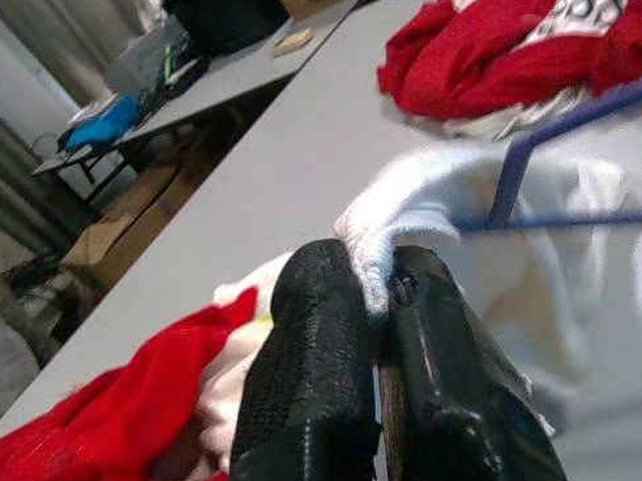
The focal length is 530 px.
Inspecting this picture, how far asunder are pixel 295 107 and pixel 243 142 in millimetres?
106

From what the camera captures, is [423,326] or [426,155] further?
[426,155]

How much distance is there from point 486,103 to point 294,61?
64.8 cm

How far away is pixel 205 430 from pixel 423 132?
380 millimetres

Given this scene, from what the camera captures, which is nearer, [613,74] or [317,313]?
[317,313]

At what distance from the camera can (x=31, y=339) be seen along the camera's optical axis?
49.27 inches

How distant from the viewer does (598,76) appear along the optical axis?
16.55 inches

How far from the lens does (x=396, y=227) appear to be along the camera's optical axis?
8.9cm

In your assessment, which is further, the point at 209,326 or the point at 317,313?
the point at 209,326

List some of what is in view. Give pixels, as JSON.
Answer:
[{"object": "white garment", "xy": [523, 252]}]

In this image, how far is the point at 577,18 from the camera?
1.489 ft

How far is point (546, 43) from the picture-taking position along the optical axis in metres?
0.464

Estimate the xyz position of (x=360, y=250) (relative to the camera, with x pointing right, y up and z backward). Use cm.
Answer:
(0.6, -0.2, -8.4)

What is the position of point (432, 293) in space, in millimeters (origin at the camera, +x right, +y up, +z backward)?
(15, -7, -73)

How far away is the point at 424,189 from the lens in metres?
0.102

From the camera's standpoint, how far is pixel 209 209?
771mm

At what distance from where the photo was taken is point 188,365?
0.358m
